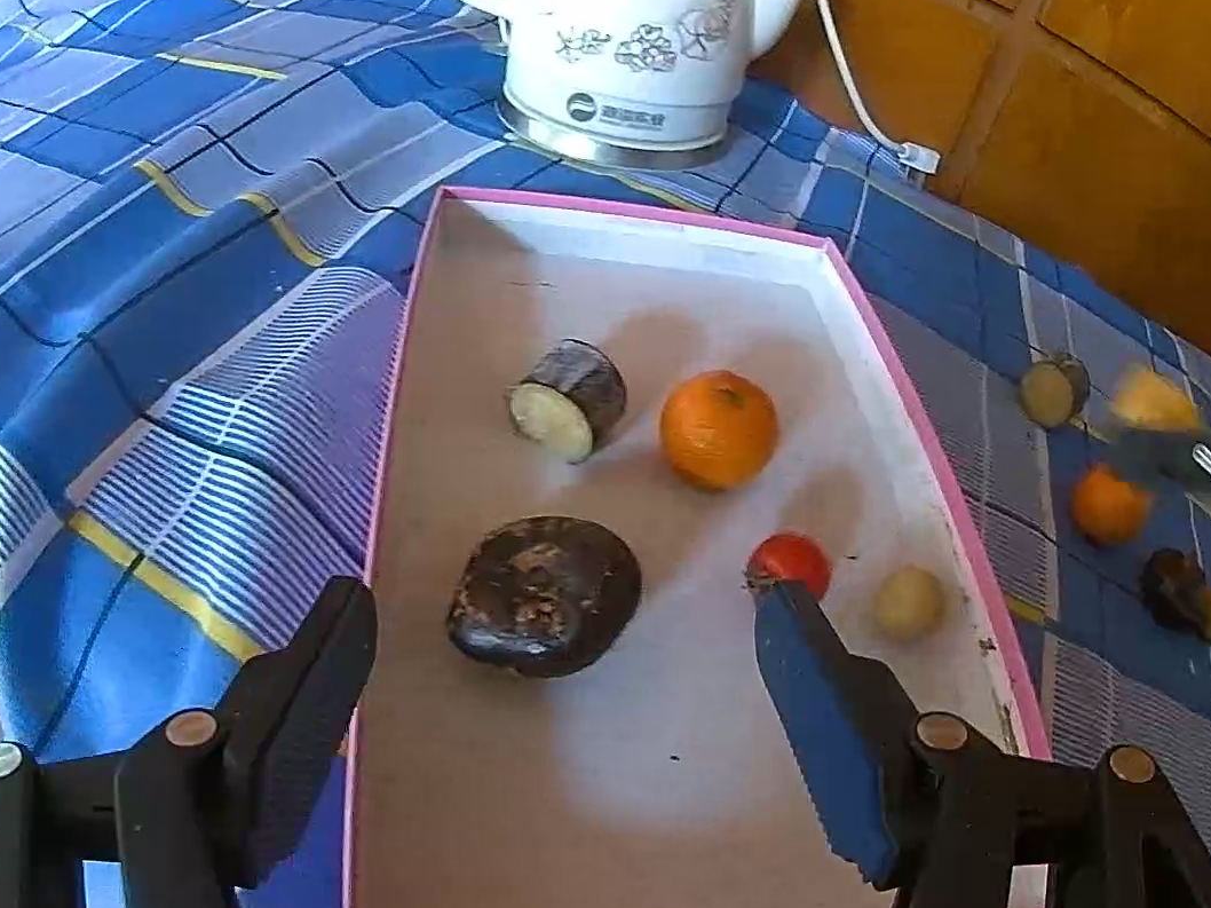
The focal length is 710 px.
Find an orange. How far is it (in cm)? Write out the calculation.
Pixel: (718, 421)
Opposite edges: (668, 400), (768, 460)
Size in pixels = sqrt((768 - 668)^2 + (460 - 400)^2) = 117 px
Physical size: about 3.8 cm
Distance from the camera = focal length * physical size / size in pixels = 710 * 3.8 / 117 = 23.1 cm
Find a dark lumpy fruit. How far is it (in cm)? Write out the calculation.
Pixel: (546, 592)
Opposite edges: (465, 568), (627, 621)
Size in pixels = sqrt((627 - 465)^2 + (621 - 568)^2) = 170 px
Physical size: about 4.4 cm
Distance from the camera = focal length * physical size / size in pixels = 710 * 4.4 / 170 = 18.4 cm
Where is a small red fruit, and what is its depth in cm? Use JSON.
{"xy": [788, 555], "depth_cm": 19.5}
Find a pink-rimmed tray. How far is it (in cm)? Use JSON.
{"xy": [598, 861], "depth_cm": 14.8}
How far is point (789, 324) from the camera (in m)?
0.312
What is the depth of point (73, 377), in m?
0.202
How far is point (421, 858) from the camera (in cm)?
14.2
